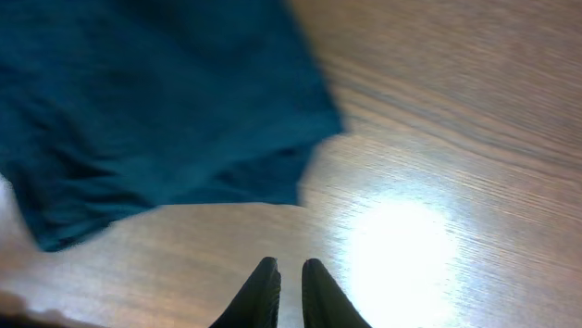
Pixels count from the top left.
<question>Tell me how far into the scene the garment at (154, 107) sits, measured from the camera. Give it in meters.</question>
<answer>I'd say 0.227 meters.</answer>
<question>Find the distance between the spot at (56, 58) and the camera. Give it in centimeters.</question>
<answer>Looks like 21.8 centimeters.</answer>
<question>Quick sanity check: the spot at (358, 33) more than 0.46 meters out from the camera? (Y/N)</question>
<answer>N.</answer>
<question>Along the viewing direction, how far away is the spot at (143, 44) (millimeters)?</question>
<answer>Looks like 212 millimeters.</answer>
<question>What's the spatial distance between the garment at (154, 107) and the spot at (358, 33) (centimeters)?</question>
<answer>About 15.9 centimeters, straight-line.</answer>
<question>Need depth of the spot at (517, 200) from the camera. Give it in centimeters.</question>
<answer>Looks like 25.2 centimeters.</answer>
